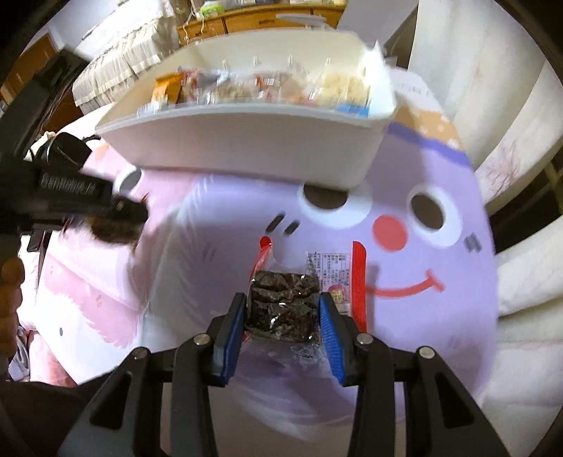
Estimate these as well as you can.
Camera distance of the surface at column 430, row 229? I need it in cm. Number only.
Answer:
16.2
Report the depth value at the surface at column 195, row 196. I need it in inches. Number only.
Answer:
7.8
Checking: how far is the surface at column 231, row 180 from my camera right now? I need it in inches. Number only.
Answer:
7.9
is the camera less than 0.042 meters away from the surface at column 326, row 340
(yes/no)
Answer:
No
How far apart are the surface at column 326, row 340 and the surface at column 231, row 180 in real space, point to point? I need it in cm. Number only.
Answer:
16.6
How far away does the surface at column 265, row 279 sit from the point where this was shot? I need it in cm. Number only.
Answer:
12.6
